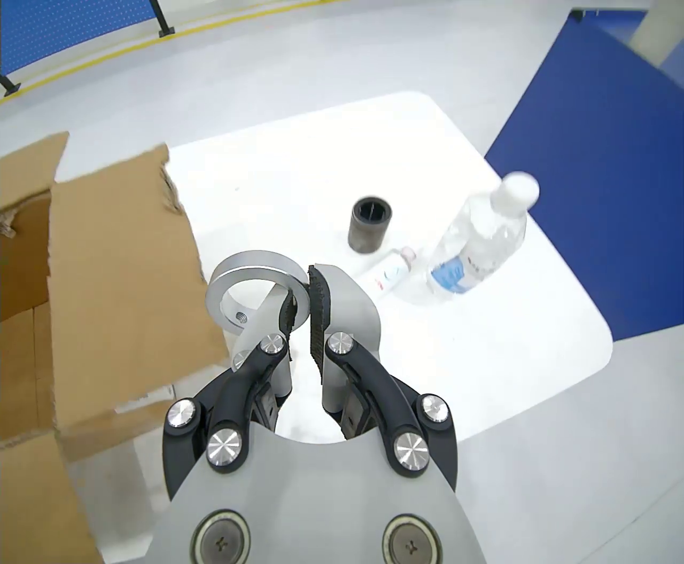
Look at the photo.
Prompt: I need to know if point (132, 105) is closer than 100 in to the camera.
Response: yes

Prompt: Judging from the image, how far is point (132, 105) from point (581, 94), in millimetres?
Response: approximately 2273 mm

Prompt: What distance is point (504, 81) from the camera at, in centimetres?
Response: approximately 157.0 cm

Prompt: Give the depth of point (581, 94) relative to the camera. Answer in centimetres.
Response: approximately 47.7 cm

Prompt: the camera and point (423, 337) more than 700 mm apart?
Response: no

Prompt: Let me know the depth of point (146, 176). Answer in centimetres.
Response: approximately 24.6 cm

